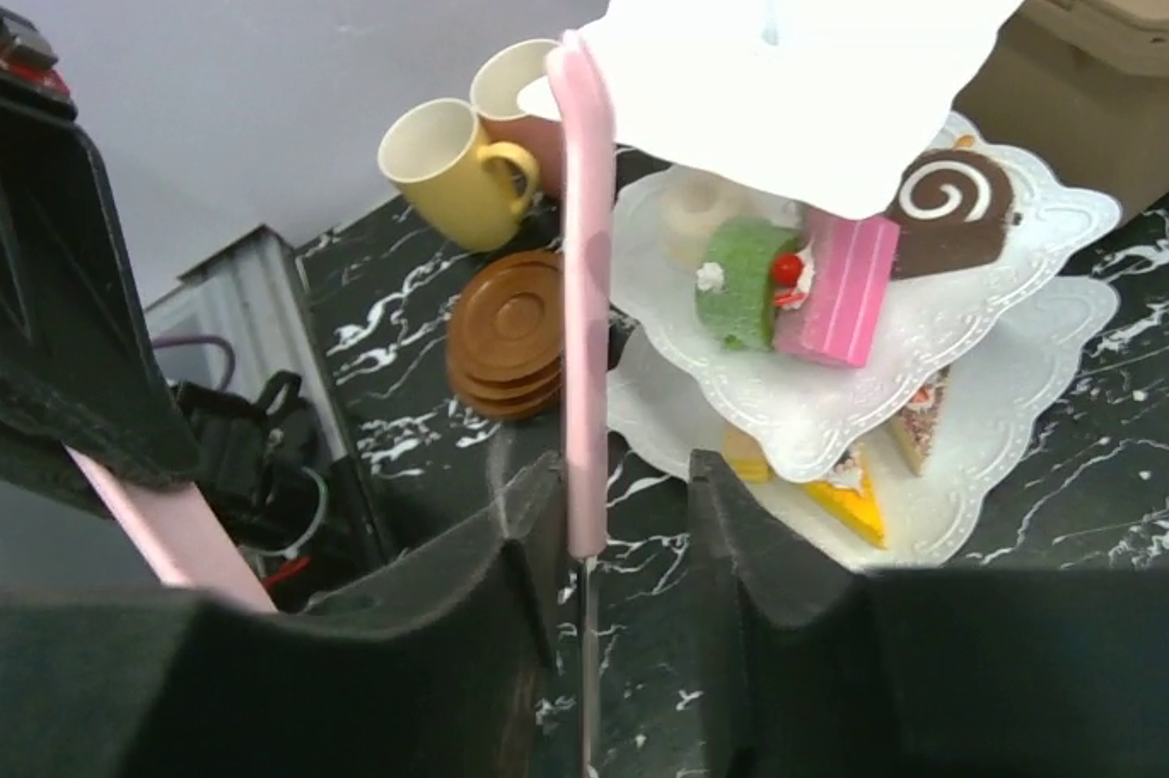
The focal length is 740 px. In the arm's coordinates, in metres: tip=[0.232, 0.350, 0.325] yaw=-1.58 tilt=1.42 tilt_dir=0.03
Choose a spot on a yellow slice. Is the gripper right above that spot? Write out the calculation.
Yellow slice: pixel (854, 507)
Spot straight below the gripper: (801, 685)
Error right in the image ≈ 0.041 m
Error up in the image ≈ 0.084 m
Image right, in the arm's axes = (cos(yaw), sin(yaw)) = (cos(-1.58), sin(-1.58)) = (-0.009, -1.000)
Image up, in the arm's axes = (-sin(yaw), cos(yaw)) = (1.000, -0.009)
Move = error right * image right + error up * image up = 0.041 * (-0.009, -1.000) + 0.084 * (1.000, -0.009) = (0.084, -0.042) m
Target = tip + move = (0.232, 0.350) + (0.084, -0.042) = (0.316, 0.308) m
Distance to move = sqrt(0.084^2 + (-0.042)^2) = 0.094 m
Lined up (within 0.02 m)? 0.094 >= 0.02, so no
